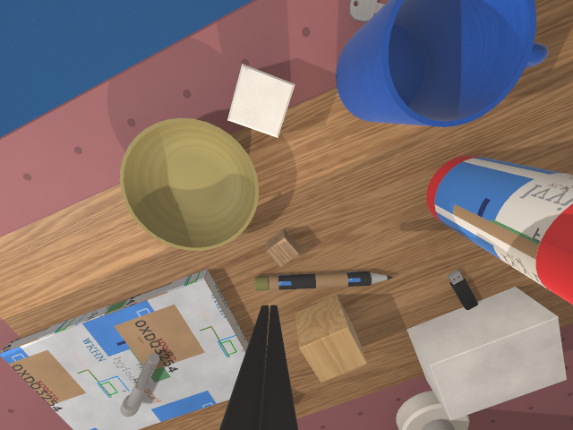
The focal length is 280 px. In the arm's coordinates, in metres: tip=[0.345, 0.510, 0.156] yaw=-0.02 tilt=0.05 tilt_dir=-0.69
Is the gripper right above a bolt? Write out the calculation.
Bolt: pixel (142, 381)
Spot straight below the gripper: (270, 236)
Offset right in the image ≈ -0.137 m
Offset up in the image ≈ -0.146 m
Image right, in the arm's axes = (cos(yaw), sin(yaw)) = (cos(-0.02), sin(-0.02)) = (1.000, -0.020)
Image up, in the arm's axes = (-sin(yaw), cos(yaw)) = (0.020, 1.000)
Move = offset right * image right + offset up * image up = -0.137 * (1.000, -0.020) + (-0.146) * (0.020, 1.000) = (-0.140, -0.143) m
Goal = tip + move = (0.345, 0.510) + (-0.140, -0.143) = (0.205, 0.367) m
Distance to move = sqrt((-0.140)^2 + (-0.143)^2) = 0.200 m
Lined up (within 0.02 m)? 0.200 >= 0.02, so no
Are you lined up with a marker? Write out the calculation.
Marker: pixel (317, 280)
Spot straight below the gripper: (270, 236)
Offset right in the image ≈ 0.047 m
Offset up in the image ≈ -0.044 m
Image right, in the arm's axes = (cos(yaw), sin(yaw)) = (cos(-0.02), sin(-0.02)) = (1.000, -0.020)
Image up, in the arm's axes = (-sin(yaw), cos(yaw)) = (0.020, 1.000)
Move = offset right * image right + offset up * image up = 0.047 * (1.000, -0.020) + (-0.044) * (0.020, 1.000) = (0.046, -0.045) m
Goal = tip + move = (0.345, 0.510) + (0.046, -0.045) = (0.391, 0.465) m
Distance to move = sqrt(0.046^2 + (-0.045)^2) = 0.064 m
Lined up (within 0.02 m)? 0.064 >= 0.02, so no
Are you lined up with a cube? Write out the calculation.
Cube: pixel (282, 247)
Spot straight below the gripper: (270, 236)
Offset right in the image ≈ 0.011 m
Offset up in the image ≈ -0.001 m
Image right, in the arm's axes = (cos(yaw), sin(yaw)) = (cos(-0.02), sin(-0.02)) = (1.000, -0.020)
Image up, in the arm's axes = (-sin(yaw), cos(yaw)) = (0.020, 1.000)
Move = offset right * image right + offset up * image up = 0.011 * (1.000, -0.020) + (-0.001) * (0.020, 1.000) = (0.011, -0.001) m
Goal = tip + move = (0.345, 0.510) + (0.011, -0.001) = (0.356, 0.509) m
Distance to move = sqrt(0.011^2 + (-0.001)^2) = 0.011 m
Lined up (within 0.02 m)? 0.011 < 0.02, so yes
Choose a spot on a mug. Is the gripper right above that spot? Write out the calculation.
Mug: pixel (437, 60)
Spot straight below the gripper: (270, 236)
Offset right in the image ≈ 0.132 m
Offset up in the image ≈ 0.153 m
Image right, in the arm's axes = (cos(yaw), sin(yaw)) = (cos(-0.02), sin(-0.02)) = (1.000, -0.020)
Image up, in the arm's axes = (-sin(yaw), cos(yaw)) = (0.020, 1.000)
Move = offset right * image right + offset up * image up = 0.132 * (1.000, -0.020) + 0.153 * (0.020, 1.000) = (0.135, 0.150) m
Goal = tip + move = (0.345, 0.510) + (0.135, 0.150) = (0.480, 0.660) m
Distance to move = sqrt(0.135^2 + 0.150^2) = 0.202 m
Lined up (within 0.02 m)? 0.202 >= 0.02, so no
